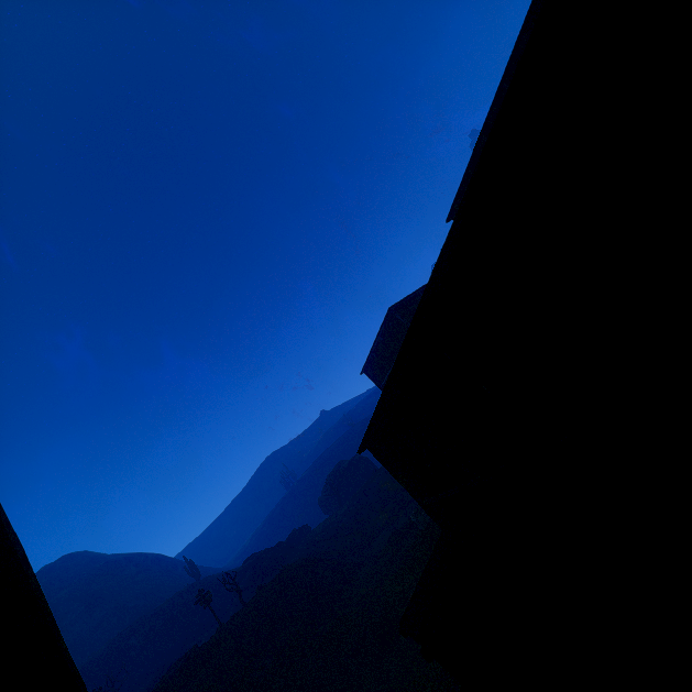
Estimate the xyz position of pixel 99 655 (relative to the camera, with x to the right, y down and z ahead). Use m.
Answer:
(-28.38, 35.75, 40.40)

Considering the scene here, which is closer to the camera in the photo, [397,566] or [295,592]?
[397,566]

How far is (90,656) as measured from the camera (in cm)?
4118

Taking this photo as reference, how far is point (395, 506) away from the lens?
39325 millimetres

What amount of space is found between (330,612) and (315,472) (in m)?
56.2

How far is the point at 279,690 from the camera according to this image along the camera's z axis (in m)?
18.1

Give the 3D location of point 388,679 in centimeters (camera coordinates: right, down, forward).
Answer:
(191, 1478, 1546)

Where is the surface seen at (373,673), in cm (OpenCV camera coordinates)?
(139, 1650, 1755)

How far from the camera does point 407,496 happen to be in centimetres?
3942

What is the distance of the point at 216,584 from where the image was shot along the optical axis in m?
48.1

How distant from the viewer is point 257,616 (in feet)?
80.5

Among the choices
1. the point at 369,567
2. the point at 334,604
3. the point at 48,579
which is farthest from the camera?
the point at 48,579

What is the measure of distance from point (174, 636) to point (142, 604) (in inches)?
574

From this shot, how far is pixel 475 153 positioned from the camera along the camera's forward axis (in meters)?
11.5

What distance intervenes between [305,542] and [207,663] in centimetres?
2186

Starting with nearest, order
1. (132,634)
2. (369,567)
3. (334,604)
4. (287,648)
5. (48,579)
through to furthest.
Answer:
(287,648)
(334,604)
(369,567)
(132,634)
(48,579)

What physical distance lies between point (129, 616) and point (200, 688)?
140 ft

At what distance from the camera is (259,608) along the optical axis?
25594 mm

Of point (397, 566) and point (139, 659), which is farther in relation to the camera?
point (139, 659)

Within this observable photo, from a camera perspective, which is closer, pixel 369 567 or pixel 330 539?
pixel 369 567

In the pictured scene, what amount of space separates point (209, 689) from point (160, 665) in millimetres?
29262

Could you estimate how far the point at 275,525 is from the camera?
78620 mm

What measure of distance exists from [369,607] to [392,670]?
17.0 ft
